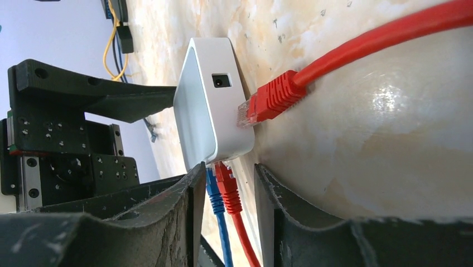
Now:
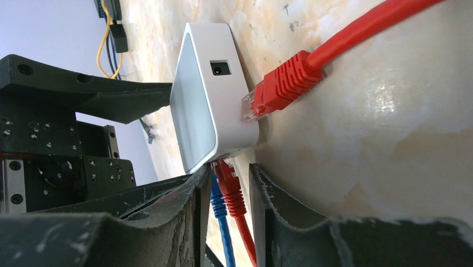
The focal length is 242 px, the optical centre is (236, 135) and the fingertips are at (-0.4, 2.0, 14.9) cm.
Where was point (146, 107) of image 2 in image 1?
[151, 108]
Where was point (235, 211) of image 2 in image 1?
[232, 209]
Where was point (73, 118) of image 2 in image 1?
[83, 117]
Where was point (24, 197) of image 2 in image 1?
[40, 191]
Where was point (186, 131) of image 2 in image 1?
[189, 134]
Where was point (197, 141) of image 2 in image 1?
[199, 143]
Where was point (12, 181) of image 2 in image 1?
[29, 176]
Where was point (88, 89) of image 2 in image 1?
[98, 92]
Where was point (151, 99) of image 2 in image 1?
[155, 101]
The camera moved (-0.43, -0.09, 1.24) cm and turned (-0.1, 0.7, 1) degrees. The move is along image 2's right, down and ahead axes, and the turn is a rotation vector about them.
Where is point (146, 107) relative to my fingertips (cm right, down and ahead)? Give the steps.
In image 1: (151, 108)
Lens distortion: small
With the camera's turn undone = (151, 108) rotated by (0.1, -0.7, -1) degrees = (147, 109)
Parallax in y = 109 - 107 = 2 px, too small to triangulate
Estimated depth: about 21.3 cm
Right of the camera = (x - centre x) * depth / focal length = (146 - 236) * 21.3 / 242 = -7.9 cm
Down from the camera = (y - centre y) * depth / focal length = (107 - 135) * 21.3 / 242 = -2.5 cm
From the fingertips = (right, down, depth) - fingertips = (-7.9, -2.5, 21.3) - (-0.4, 2.0, 14.9) = (-7.5, -4.5, 6.4) cm
Between the fingers? no
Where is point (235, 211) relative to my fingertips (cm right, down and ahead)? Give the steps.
In image 1: (232, 209)
Lens distortion: small
With the camera's turn undone = (232, 209) rotated by (0.1, -0.7, -1) degrees = (230, 209)
Parallax in x = 230 - 235 = -5 px, too small to triangulate
Estimated depth: about 14.0 cm
Right of the camera = (x - centre x) * depth / focal length = (235 - 236) * 14.0 / 242 = -0.1 cm
Down from the camera = (y - centre y) * depth / focal length = (211 - 135) * 14.0 / 242 = 4.4 cm
From the fingertips = (right, down, depth) - fingertips = (-0.1, 4.4, 14.0) - (-0.4, 2.0, 14.9) = (0.3, 2.4, -0.9) cm
Between the fingers? yes
